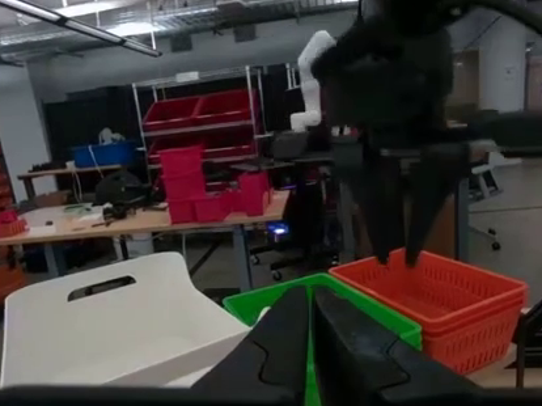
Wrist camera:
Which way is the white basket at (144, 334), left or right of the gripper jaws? The answer is left.
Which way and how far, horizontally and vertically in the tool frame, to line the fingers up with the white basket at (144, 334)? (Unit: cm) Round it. To line the gripper up with the white basket at (144, 334) in its own frame, it should move 13 cm left and 16 cm down.
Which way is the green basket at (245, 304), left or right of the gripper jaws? The answer is left.
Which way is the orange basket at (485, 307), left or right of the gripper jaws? The answer is right.
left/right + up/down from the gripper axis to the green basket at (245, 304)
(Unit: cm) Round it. The alignment correction needed for the green basket at (245, 304) in the end effector's frame is 4 cm left and 15 cm down.
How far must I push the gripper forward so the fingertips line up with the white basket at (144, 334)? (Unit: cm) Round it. The white basket at (144, 334) is 23 cm ahead.
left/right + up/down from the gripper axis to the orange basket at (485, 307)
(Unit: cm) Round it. The gripper should go 16 cm right and 11 cm down.
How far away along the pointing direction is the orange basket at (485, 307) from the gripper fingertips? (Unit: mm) 202 mm or so.
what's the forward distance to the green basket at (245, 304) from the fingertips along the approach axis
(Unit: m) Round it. 0.27 m forward.
